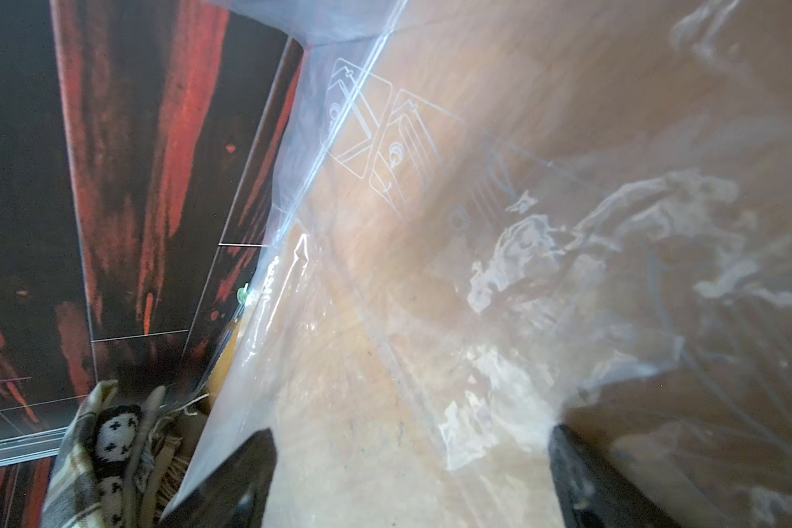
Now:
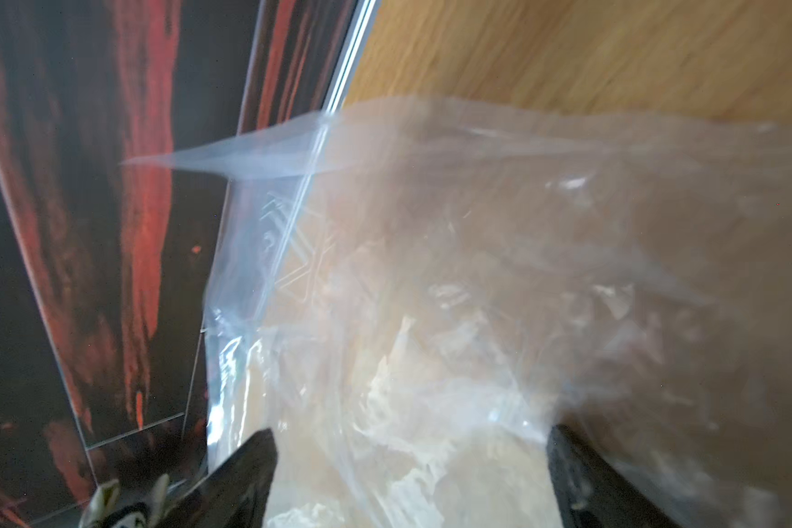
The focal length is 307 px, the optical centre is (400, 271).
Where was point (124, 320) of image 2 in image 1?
[149, 209]
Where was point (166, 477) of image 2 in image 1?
[163, 388]
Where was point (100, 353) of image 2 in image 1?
[121, 239]
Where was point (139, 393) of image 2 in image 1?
[150, 295]
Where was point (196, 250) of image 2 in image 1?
[230, 148]
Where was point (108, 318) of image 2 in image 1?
[134, 201]
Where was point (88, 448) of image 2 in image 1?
[94, 340]
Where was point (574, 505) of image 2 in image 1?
on the gripper
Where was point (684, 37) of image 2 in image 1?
out of view
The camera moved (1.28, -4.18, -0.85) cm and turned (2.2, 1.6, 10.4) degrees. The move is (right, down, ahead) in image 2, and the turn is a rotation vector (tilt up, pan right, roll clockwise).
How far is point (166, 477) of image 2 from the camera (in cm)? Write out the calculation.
Match in image 1: (163, 388)
Lens distortion: small, but non-square pixels can throw off triangulation
Estimated depth ≈ 50.9 cm
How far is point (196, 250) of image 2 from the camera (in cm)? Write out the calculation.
Match in image 1: (230, 148)
Lens distortion: small, but non-square pixels can throw off triangulation
Estimated depth ≈ 26.8 cm
